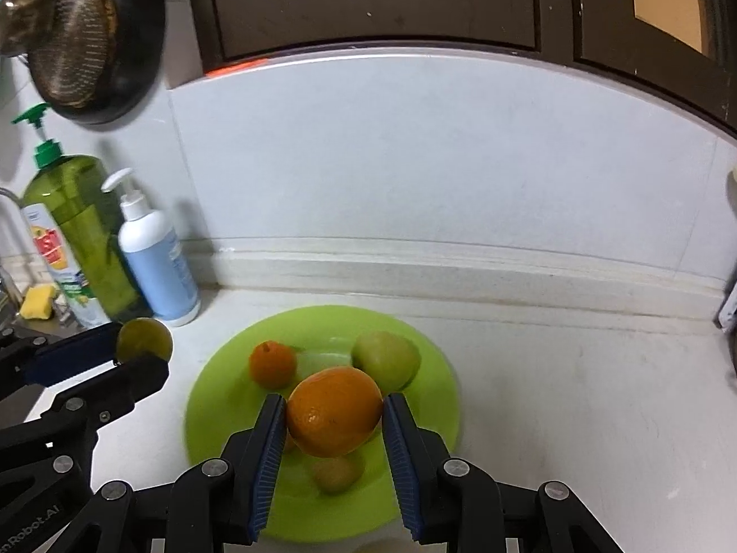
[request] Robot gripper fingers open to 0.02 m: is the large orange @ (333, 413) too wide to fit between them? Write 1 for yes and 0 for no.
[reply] 1
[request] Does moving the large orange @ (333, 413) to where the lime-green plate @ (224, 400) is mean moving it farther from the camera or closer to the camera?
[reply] farther
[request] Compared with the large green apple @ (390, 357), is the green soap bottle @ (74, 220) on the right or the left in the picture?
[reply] left
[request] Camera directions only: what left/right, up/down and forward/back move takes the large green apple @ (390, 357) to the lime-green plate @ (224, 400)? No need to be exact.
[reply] 0.14 m left, then 0.04 m down, then 0.03 m forward
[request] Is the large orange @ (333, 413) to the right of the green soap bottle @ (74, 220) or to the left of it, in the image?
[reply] right
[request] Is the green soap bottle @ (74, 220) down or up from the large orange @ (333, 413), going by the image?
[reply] up
